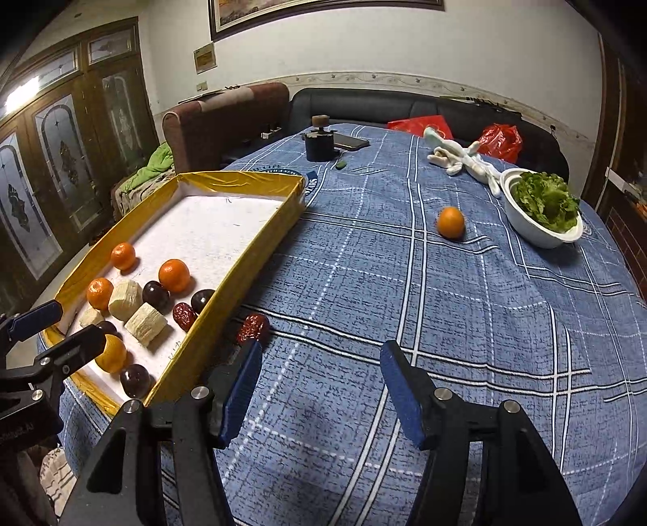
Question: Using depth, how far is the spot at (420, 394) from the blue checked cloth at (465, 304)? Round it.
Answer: 16 cm.

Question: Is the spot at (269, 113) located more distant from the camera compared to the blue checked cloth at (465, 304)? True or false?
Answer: True.

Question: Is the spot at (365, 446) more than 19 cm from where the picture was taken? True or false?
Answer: False.

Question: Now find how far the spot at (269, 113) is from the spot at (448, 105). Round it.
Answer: 116 cm.

